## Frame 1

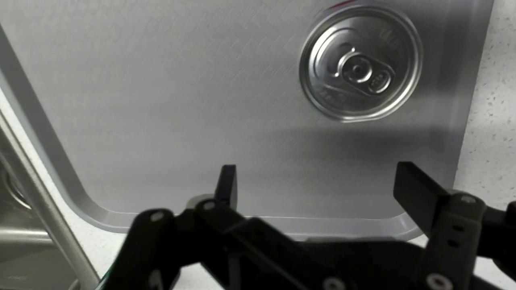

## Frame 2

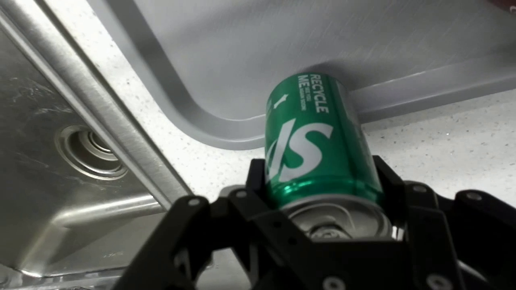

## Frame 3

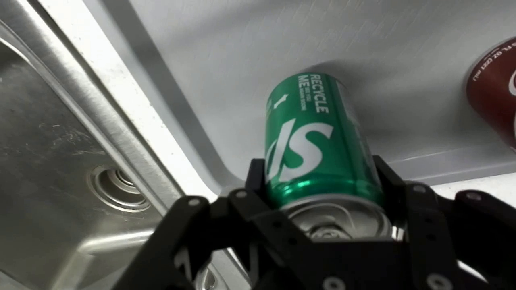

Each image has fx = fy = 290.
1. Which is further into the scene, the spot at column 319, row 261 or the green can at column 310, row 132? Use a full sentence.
Given the spot at column 319, row 261 and the green can at column 310, row 132, the farther one from the lens is the green can at column 310, row 132.
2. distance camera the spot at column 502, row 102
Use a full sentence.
The scene depth at the spot at column 502, row 102 is 162 millimetres.
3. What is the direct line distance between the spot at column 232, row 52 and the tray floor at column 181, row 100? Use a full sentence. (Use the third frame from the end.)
Measured in 3D, the distance from the spot at column 232, row 52 to the tray floor at column 181, row 100 is 69 millimetres.
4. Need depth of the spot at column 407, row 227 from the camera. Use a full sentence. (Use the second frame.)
The z-distance from the camera to the spot at column 407, row 227 is 90 millimetres.
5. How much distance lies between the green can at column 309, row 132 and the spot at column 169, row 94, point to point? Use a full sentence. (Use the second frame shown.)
distance from the green can at column 309, row 132 to the spot at column 169, row 94 is roughly 120 millimetres
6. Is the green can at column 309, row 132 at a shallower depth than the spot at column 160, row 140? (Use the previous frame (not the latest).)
yes
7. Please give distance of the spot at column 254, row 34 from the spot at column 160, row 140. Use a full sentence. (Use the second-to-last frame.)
The estimated distance from the spot at column 160, row 140 to the spot at column 254, row 34 is 133 millimetres.
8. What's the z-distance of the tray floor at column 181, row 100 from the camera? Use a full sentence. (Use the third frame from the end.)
The image puts the tray floor at column 181, row 100 at a depth of 275 millimetres.
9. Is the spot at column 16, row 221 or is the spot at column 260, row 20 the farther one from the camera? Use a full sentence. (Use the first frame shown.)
Between the spot at column 16, row 221 and the spot at column 260, row 20, the one lying at greater depth is the spot at column 16, row 221.
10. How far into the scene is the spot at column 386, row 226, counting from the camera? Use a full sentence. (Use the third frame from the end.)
The depth of the spot at column 386, row 226 is 300 millimetres.
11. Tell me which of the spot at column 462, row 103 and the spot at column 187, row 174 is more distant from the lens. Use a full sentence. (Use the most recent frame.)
Comparing how far the spot at column 462, row 103 and the spot at column 187, row 174 are from the camera, the farther is the spot at column 187, row 174.
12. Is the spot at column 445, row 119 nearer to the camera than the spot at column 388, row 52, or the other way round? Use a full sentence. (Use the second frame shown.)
The nearer to the camera, of the spot at column 388, row 52 and the spot at column 445, row 119, is the spot at column 388, row 52.
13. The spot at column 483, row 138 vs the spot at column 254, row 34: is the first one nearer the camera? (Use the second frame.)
no
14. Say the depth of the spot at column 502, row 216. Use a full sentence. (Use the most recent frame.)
The scene depth at the spot at column 502, row 216 is 106 millimetres.
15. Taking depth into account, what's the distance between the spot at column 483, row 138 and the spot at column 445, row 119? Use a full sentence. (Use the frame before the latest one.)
The spot at column 483, row 138 and the spot at column 445, row 119 are 40 millimetres apart.
